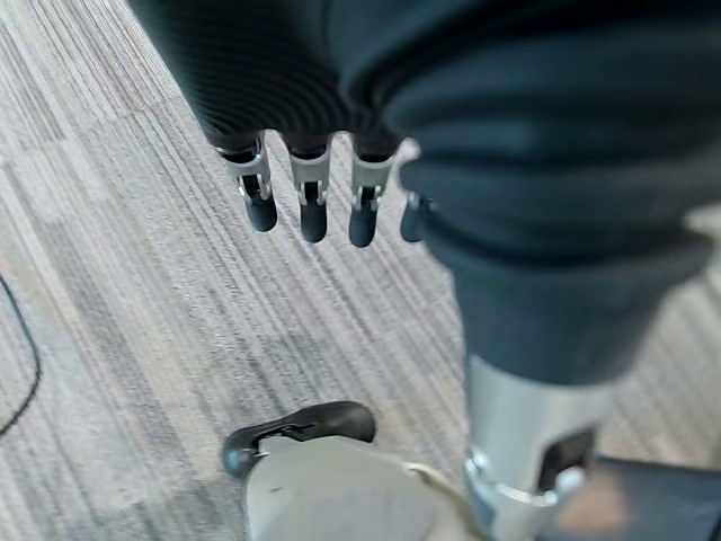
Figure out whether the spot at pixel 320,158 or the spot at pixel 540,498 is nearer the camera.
the spot at pixel 540,498
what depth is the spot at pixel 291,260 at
about 470 mm
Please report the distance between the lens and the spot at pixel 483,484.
about 77 mm
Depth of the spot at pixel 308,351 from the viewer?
about 447 mm
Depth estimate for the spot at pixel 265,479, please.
about 172 mm
